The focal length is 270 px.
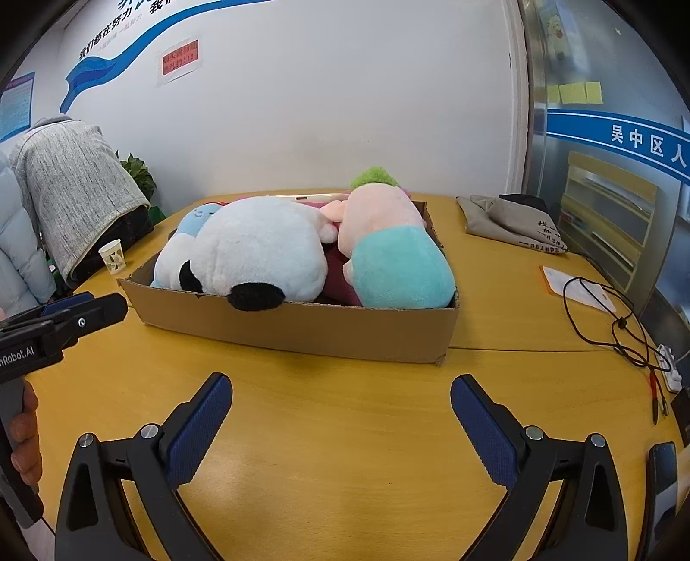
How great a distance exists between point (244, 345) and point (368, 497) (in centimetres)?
22.0

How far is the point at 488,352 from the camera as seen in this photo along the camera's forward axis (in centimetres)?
27.9

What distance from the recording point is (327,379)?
0.263 metres

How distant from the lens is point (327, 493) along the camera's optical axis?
0.167 metres

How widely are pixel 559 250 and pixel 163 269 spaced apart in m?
0.817

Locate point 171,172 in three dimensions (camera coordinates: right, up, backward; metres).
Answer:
(-0.824, 0.608, -0.980)

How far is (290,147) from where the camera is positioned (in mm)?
876

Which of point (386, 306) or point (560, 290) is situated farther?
point (560, 290)

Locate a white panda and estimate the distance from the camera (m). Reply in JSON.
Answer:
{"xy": [259, 255], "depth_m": 0.230}

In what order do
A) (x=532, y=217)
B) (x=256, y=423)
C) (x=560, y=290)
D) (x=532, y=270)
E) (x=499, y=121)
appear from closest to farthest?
(x=256, y=423) → (x=560, y=290) → (x=532, y=270) → (x=532, y=217) → (x=499, y=121)

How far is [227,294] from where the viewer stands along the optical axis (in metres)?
0.243

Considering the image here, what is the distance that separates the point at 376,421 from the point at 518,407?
151 millimetres

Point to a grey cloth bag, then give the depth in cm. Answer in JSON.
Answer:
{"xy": [513, 225], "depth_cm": 54.8}

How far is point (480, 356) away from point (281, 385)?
22.5 centimetres

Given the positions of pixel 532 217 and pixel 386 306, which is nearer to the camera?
pixel 386 306

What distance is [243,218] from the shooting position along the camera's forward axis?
0.773ft

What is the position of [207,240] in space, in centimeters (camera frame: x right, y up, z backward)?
(-13.7, 5.9, -24.1)

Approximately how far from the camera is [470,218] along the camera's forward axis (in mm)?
588

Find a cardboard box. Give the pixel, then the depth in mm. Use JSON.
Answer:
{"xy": [302, 328], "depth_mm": 261}

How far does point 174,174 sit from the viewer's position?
38.83 inches

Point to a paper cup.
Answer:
(112, 257)
